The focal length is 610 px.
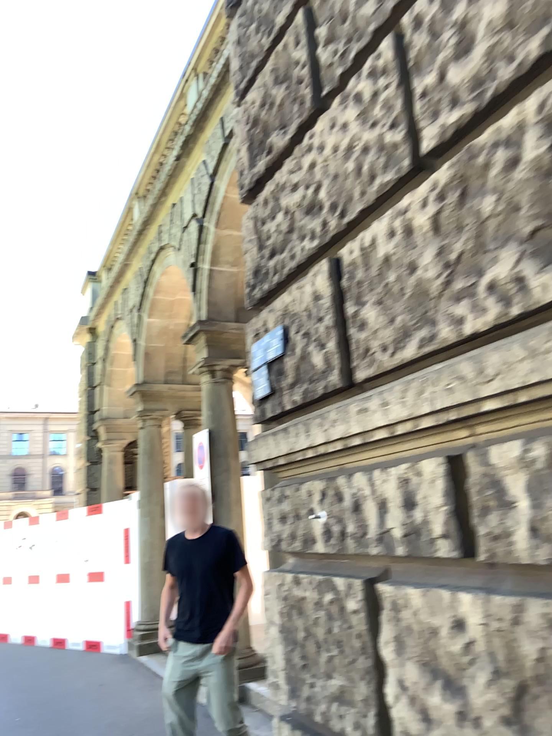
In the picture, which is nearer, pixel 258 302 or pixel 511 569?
pixel 511 569

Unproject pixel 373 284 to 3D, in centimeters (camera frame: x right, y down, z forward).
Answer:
(29, -24, 181)

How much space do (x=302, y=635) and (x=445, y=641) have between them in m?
0.77

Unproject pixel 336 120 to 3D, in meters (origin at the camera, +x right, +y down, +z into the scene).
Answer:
(0.20, -0.81, 2.03)

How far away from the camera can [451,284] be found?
1498 mm

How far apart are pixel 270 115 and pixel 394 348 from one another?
4.26ft

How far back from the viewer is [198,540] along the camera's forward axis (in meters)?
3.64

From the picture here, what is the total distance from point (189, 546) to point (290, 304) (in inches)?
78.3

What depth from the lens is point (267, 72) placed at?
8.37 feet

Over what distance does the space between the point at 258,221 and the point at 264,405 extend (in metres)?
0.77

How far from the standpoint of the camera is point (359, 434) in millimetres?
1814

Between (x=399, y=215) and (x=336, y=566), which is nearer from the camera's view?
(x=399, y=215)

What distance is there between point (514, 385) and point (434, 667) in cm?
74

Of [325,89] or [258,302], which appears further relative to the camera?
[258,302]

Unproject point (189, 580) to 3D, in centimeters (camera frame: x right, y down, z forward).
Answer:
(-52, 128, 365)

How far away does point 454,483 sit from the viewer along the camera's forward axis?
57.0 inches

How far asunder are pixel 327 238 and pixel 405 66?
0.58 m

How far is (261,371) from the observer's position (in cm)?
242

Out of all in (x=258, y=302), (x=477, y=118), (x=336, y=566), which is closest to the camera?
(x=477, y=118)

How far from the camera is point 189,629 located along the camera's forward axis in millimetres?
3629

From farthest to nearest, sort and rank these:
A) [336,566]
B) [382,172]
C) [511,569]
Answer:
[336,566]
[382,172]
[511,569]

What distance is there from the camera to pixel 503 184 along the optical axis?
53.2 inches

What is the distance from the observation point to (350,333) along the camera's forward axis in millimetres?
1916
